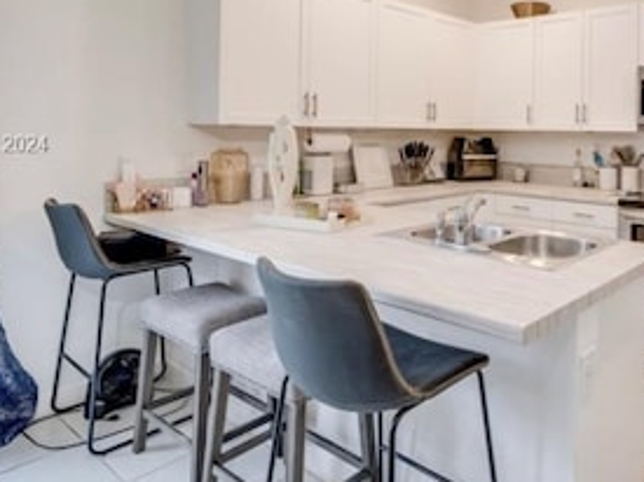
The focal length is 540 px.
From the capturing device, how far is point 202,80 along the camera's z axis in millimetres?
3201

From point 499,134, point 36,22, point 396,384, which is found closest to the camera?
point 396,384

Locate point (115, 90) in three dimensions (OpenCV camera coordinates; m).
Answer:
(-0.97, -0.80, 3.12)

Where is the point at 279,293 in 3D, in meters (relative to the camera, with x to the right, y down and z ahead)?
(-0.07, 0.11, 1.44)

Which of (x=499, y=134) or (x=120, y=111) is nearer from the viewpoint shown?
(x=120, y=111)

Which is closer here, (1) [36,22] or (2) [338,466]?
(2) [338,466]

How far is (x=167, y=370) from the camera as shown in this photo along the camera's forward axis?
11.3 ft

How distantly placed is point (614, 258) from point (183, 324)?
157 centimetres

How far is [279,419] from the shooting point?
1.88 m

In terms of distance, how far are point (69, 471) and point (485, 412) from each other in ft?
6.01

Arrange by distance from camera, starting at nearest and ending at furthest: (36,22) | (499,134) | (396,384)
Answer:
(396,384) < (36,22) < (499,134)

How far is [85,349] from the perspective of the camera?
3.28m

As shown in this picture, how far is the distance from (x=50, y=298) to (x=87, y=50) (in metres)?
1.19

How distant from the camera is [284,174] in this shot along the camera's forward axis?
272 cm

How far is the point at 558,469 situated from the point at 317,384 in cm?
69

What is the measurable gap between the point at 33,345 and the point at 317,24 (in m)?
2.11

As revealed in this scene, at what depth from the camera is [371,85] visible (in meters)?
3.60

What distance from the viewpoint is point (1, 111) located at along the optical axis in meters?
2.87

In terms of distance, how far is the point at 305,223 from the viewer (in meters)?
2.50

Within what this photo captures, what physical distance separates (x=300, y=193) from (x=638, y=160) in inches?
95.0

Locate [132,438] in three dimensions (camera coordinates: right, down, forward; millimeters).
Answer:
(-710, 790, 2854)

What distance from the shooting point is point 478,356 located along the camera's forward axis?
4.90ft

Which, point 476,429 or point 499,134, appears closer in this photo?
point 476,429
